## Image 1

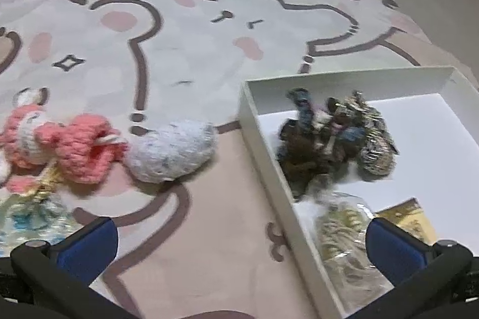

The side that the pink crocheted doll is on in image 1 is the left.
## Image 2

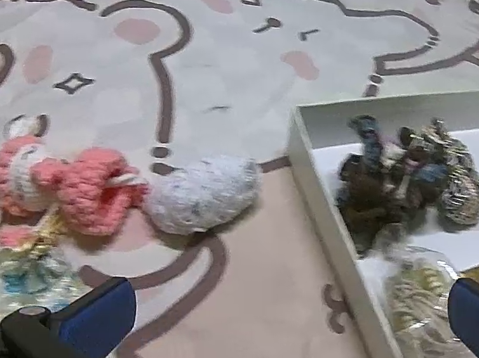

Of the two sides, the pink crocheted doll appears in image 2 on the left.
